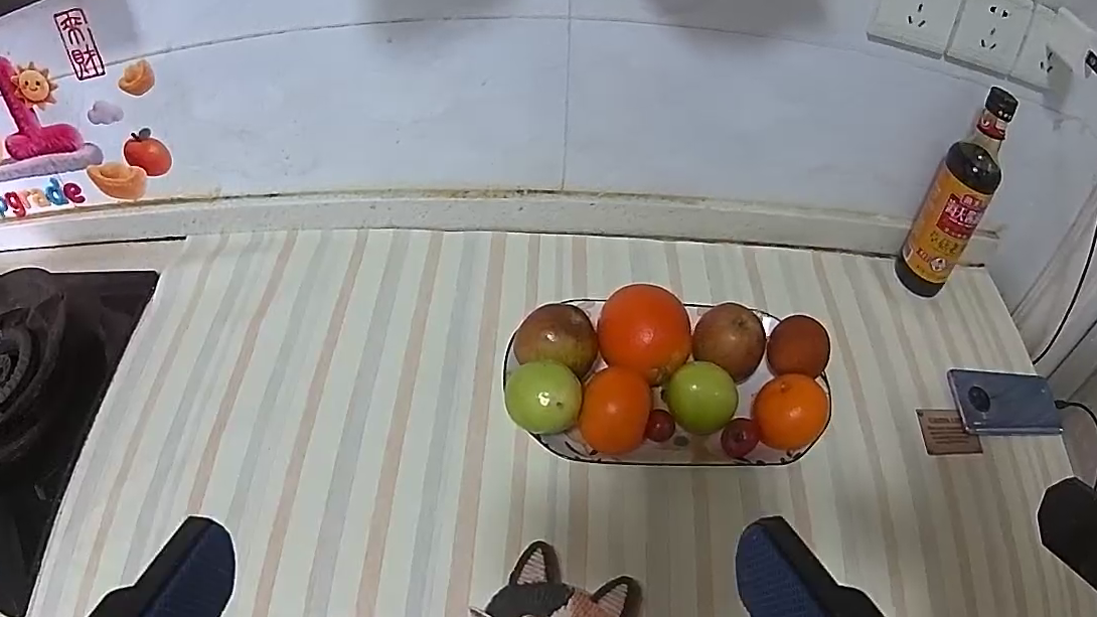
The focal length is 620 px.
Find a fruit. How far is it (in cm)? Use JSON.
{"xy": [641, 326], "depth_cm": 45.1}
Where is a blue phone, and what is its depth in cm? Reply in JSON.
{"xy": [993, 404], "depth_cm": 45.4}
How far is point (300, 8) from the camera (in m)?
0.450
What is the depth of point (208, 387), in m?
0.526
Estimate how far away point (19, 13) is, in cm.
42.4
